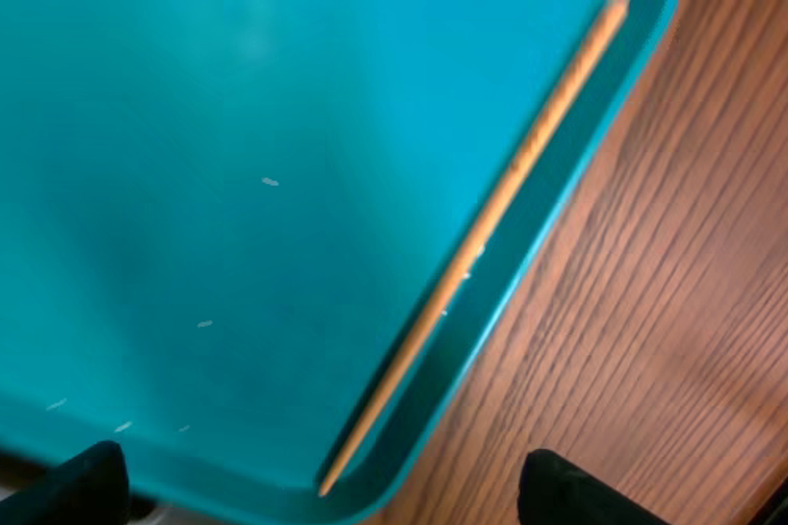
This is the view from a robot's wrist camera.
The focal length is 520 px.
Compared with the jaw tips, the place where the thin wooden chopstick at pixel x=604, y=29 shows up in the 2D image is higher.
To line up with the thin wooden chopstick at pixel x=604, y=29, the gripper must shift right.
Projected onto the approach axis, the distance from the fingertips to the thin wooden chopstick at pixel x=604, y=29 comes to 15 centimetres.
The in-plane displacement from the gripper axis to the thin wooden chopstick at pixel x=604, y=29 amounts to 11 centimetres to the right and 7 centimetres up.
